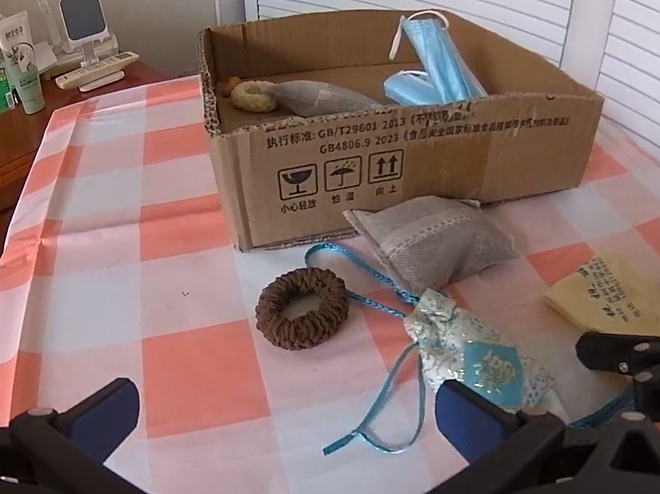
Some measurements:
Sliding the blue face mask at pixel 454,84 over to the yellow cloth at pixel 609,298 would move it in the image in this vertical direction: down.
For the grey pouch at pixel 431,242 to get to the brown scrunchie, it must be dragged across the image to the left.
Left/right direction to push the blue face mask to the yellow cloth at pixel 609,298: right.
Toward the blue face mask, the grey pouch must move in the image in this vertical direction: up.
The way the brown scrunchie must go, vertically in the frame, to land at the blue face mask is up.
